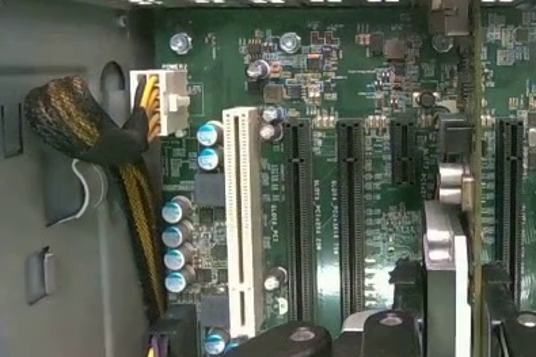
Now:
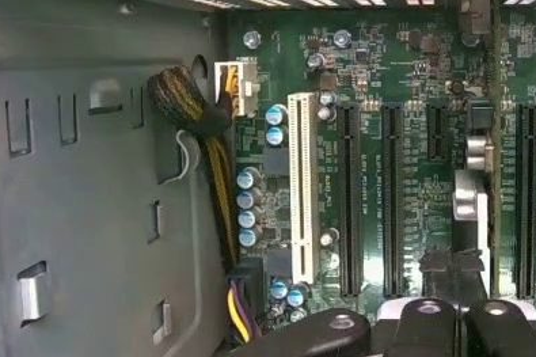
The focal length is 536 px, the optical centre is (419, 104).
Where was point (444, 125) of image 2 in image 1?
[411, 144]
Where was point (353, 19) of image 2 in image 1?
[303, 19]
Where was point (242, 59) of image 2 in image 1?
[168, 66]
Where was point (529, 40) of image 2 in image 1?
[511, 44]
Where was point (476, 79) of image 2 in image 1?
[450, 90]
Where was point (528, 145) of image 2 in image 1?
[510, 168]
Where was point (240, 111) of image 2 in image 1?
[163, 131]
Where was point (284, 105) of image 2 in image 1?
[219, 122]
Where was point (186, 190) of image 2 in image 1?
[94, 228]
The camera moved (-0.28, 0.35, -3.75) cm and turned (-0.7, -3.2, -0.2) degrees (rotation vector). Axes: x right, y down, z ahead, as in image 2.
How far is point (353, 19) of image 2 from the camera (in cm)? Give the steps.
Match in image 1: (303, 19)
Lens distortion: small
Without the rotation = (303, 19) rotated by (0.7, 3.2, 0.2) degrees = (334, 13)
Shift in x = 334 - 353 = -19 px
Pixels from centre = 334 - 419 = -85 px
Depth = (focal length * move right - pixels from centre * move ahead) / shift = (536 * (-0.28) - (-85) * (-3.75)) / (-19) = (-150.08 - 318.75) / (-19) = -468.83 / (-19) = 24.7 cm
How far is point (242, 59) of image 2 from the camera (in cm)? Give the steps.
Match in image 1: (168, 66)
Lens distortion: small
Without the rotation = (168, 66) rotated by (0.7, 3.2, 0.2) degrees = (204, 60)
Shift in x = 204 - 242 = -38 px
Pixels from centre = 204 - 419 = -215 px
Depth = (focal length * move right - pixels from centre * move ahead) / shift = (536 * (-0.28) - (-215) * (-3.75)) / (-38) = (-150.08 - 806.25) / (-38) = -956.33 / (-38) = 25.2 cm
